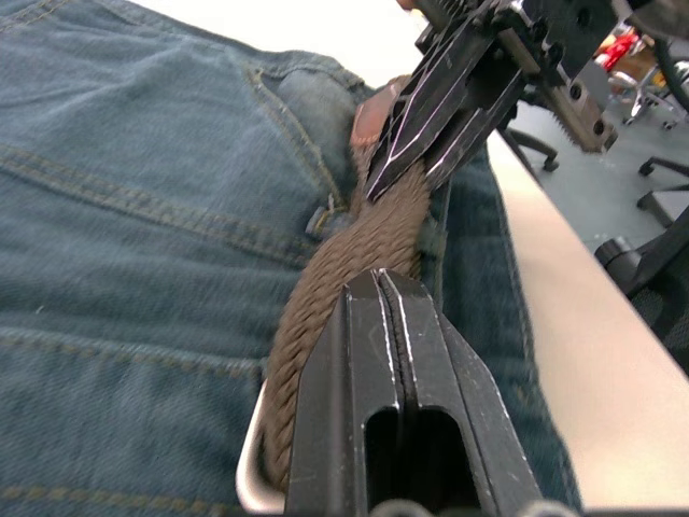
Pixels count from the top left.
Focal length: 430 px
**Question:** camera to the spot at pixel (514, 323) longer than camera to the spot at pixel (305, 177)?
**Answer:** nope

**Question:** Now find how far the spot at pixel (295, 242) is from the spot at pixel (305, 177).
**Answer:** 3.7 cm

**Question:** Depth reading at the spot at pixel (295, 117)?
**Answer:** 20.7 cm

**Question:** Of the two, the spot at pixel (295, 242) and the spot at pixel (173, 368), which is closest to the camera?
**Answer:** the spot at pixel (173, 368)

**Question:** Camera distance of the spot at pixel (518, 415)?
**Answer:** 12.6 cm

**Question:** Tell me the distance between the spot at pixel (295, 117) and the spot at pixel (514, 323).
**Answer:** 13.7 cm

